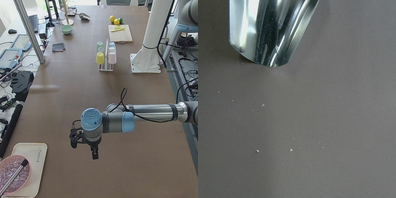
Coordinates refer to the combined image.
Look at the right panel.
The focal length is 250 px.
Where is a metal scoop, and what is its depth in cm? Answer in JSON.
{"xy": [274, 10], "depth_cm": 27.0}
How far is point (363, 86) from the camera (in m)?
0.299
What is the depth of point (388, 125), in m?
0.303
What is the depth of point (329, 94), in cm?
29.8
